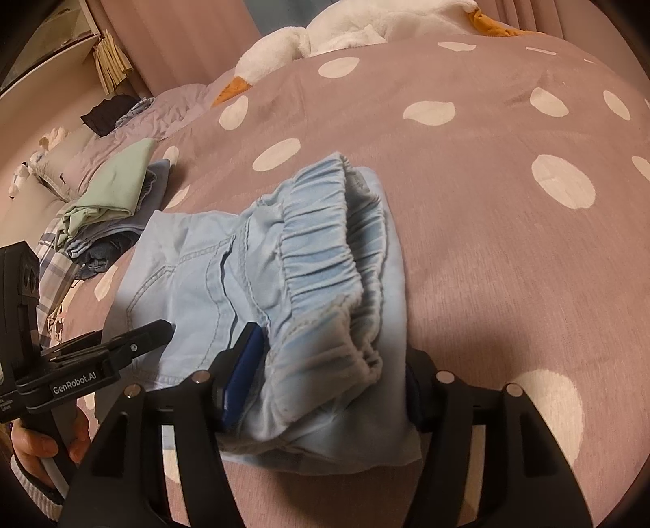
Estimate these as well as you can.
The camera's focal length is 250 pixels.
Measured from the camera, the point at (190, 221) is 19.2 cm away.
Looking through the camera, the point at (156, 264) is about 17.9 cm away.
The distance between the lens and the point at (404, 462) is 7.2 cm.
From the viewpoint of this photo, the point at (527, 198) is 13.0 cm away.
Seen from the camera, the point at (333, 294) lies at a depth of 9.1 cm.
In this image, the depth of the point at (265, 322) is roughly 11.2 cm.
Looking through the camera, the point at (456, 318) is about 11.1 cm away.
